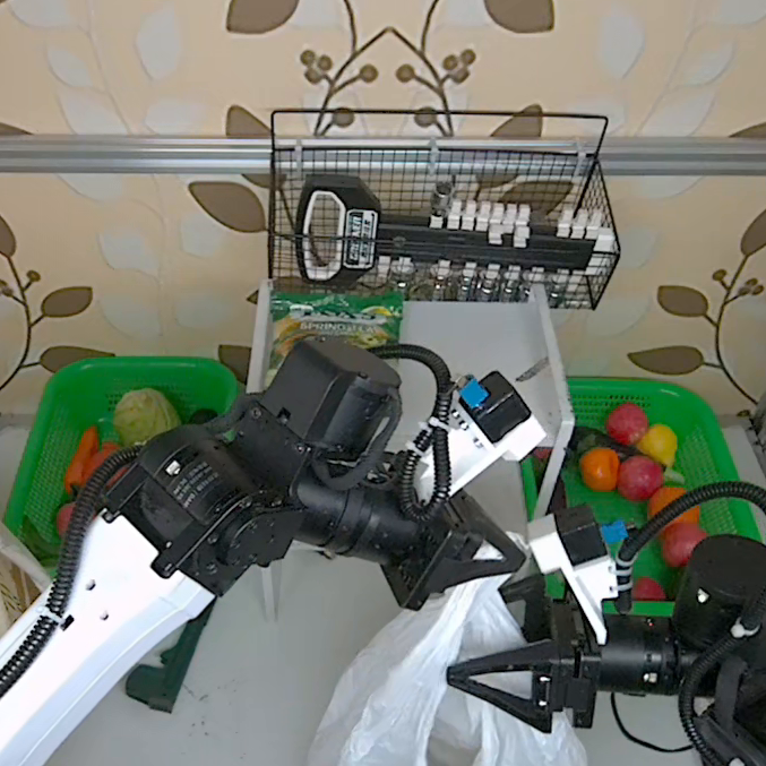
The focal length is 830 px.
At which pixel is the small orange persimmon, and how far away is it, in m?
(601, 467), 1.103 m
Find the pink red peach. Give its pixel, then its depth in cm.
(642, 479), 108.2 cm
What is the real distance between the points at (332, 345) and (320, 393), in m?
0.030
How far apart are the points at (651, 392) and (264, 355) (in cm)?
61.3
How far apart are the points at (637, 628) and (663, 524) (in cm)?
8.8
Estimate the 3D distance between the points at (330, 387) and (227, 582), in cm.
11.9
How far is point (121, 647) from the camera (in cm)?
42.9
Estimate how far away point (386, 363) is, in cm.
47.5
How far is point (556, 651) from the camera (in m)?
0.556
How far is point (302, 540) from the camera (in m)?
0.509
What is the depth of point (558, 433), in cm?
74.4
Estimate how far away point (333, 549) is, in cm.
51.8
